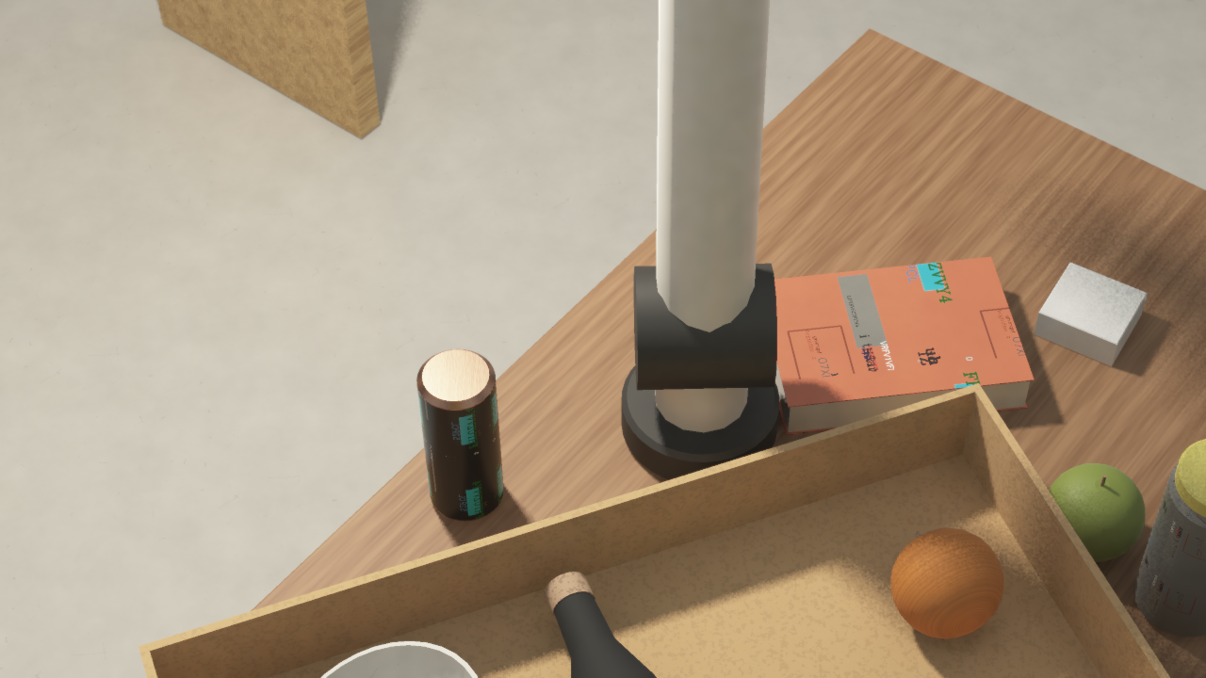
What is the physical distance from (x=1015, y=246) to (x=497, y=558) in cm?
52.4

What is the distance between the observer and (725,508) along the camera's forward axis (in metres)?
1.450

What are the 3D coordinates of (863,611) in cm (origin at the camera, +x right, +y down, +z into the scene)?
(17.8, 18.7, 142.5)

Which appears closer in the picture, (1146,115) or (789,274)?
(789,274)

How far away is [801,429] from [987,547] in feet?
0.645

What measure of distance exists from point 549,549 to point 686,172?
277mm

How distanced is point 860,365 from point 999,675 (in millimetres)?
259

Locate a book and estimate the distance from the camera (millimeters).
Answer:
[893,342], 1544 millimeters

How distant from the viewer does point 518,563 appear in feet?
4.611

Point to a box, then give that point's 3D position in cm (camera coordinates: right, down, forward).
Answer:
[1090,314], at (36.8, -1.9, 156.9)

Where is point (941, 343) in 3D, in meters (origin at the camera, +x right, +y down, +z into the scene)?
(0.251, 0.003, 1.543)

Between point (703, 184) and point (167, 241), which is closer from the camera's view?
point (703, 184)

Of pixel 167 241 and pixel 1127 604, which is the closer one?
pixel 1127 604

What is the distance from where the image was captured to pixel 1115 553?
56.03 inches

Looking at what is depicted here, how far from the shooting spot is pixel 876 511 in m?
1.480

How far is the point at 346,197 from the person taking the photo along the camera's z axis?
260.2 centimetres

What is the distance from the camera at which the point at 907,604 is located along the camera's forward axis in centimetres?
137.5

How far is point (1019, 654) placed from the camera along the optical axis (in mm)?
1402

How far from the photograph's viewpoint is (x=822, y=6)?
9.299ft
